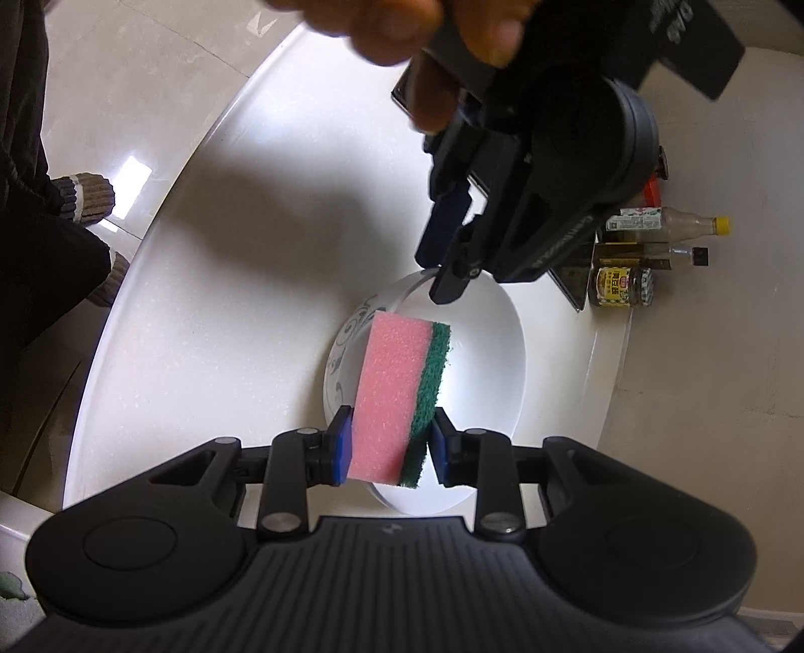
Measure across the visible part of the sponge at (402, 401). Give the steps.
Real size ≈ 2.8 cm
Opposite edges: (357, 392), (434, 408)
Apparent size = sqrt((434 - 357)^2 + (408 - 392)^2) = 79 px
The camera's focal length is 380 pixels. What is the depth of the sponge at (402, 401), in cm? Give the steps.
Distance = focal length * real size / apparent size = 380 * 2.8 / 79 = 13.5 cm
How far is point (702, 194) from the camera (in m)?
0.52
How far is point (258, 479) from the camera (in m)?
0.09
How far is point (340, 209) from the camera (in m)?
0.25
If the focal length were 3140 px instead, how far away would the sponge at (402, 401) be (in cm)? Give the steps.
Distance = focal length * real size / apparent size = 3140 * 2.8 / 79 = 111.3 cm
